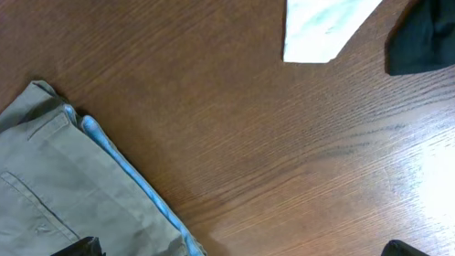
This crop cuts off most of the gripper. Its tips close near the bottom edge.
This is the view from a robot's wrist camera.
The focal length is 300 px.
Measured only along the gripper's pointing direction, how far away from the fingertips is the khaki garment @ (x=46, y=193)?
200 millimeters.
Is the khaki garment @ (x=46, y=193) on the left or right of the gripper as seen in the photo?
Left.
